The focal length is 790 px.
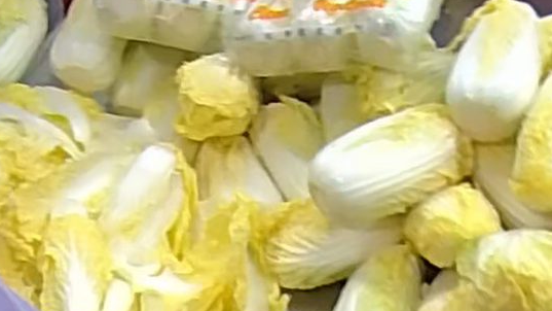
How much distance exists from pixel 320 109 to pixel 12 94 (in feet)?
0.984

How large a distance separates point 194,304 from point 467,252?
221mm

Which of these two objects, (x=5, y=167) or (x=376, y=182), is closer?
(x=376, y=182)

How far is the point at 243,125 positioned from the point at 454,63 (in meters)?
0.203

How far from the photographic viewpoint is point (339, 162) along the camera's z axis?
0.626 m

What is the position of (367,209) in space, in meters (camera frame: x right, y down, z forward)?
(0.074, 0.044, 0.640)

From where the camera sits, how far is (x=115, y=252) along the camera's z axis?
2.238 ft

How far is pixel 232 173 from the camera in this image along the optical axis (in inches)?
29.73

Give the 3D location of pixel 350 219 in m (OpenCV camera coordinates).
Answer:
(0.062, 0.054, 0.663)

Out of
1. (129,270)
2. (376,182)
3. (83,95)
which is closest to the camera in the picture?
(376,182)

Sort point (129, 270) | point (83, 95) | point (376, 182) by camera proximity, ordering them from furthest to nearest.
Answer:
point (83, 95) > point (129, 270) > point (376, 182)

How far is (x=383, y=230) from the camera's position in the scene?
670 mm

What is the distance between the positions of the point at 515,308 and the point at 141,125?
1.223ft

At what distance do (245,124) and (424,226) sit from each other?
0.216 meters

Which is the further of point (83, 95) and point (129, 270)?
point (83, 95)

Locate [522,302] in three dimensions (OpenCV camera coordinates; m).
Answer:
(0.161, 0.095, 0.516)

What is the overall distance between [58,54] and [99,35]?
0.045 m

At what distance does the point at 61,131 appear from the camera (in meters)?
0.721

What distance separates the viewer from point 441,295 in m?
0.608

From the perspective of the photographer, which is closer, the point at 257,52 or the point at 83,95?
the point at 257,52

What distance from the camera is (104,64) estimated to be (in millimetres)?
821

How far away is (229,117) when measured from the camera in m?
0.717

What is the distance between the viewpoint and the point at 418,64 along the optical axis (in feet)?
2.308
